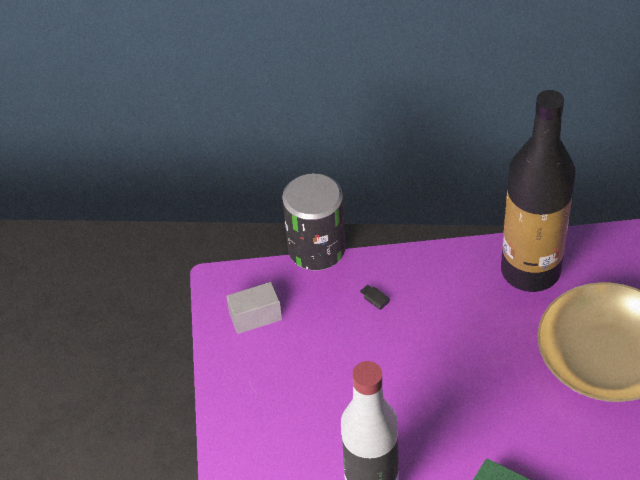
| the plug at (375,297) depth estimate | 1.71 m |
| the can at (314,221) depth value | 1.67 m |
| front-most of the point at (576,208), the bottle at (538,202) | the bottle at (538,202) |
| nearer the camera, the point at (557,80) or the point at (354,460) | the point at (354,460) |
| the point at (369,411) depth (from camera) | 1.40 m |
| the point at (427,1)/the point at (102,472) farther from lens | the point at (427,1) |
